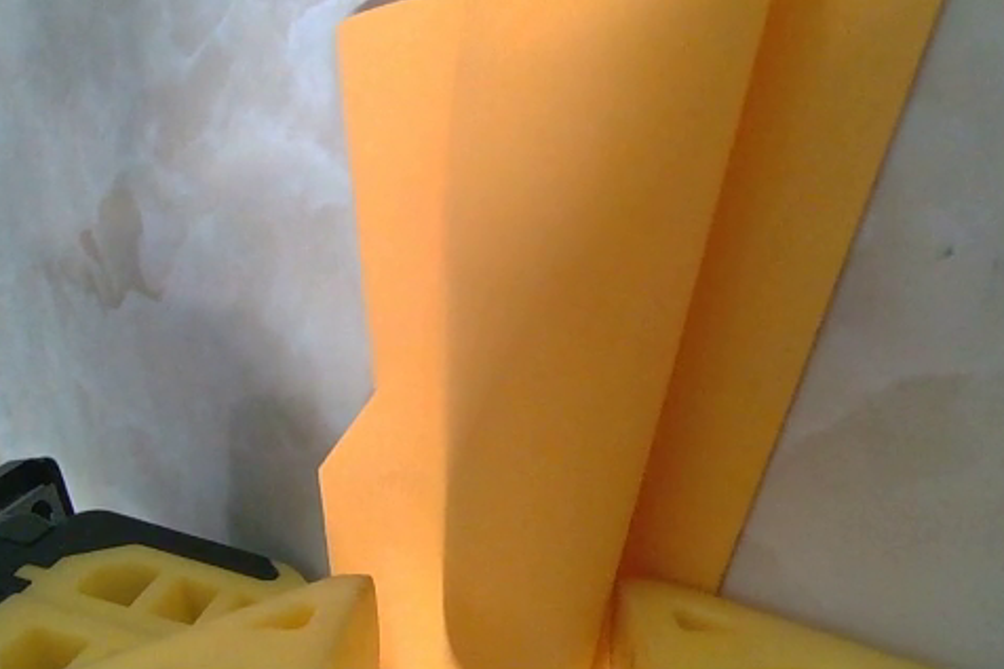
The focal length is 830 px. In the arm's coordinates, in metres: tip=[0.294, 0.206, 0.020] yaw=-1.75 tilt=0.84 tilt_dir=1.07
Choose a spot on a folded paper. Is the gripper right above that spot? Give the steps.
Folded paper: pixel (623, 169)
Going straight down, the gripper lands at: (501, 618)
Offset right in the picture ≈ 0.016 m
Offset up in the picture ≈ 0.051 m
Picture right, in the arm's axes = (cos(yaw), sin(yaw)) = (cos(-1.75), sin(-1.75)) = (-0.178, -0.984)
Picture up, in the arm's axes = (-sin(yaw), cos(yaw)) = (0.984, -0.178)
Move = offset right * picture right + offset up * picture up = 0.016 * (-0.178, -0.984) + 0.051 * (0.984, -0.178) = (0.047, -0.025) m
Goal = tip + move = (0.294, 0.206) + (0.047, -0.025) = (0.341, 0.181) m
Distance to move = sqrt(0.047^2 + (-0.025)^2) = 0.053 m
Lined up (within 0.02 m)? 0.053 >= 0.02, so no
